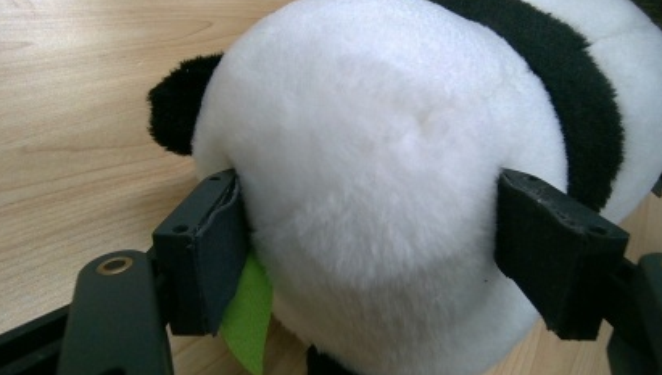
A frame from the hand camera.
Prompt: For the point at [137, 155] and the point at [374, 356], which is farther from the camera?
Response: the point at [137, 155]

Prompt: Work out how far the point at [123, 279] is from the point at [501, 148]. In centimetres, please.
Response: approximately 8.6 centimetres

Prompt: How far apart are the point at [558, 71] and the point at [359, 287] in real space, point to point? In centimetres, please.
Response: approximately 7.9 centimetres

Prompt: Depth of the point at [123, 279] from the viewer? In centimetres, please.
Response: approximately 6.2 centimetres

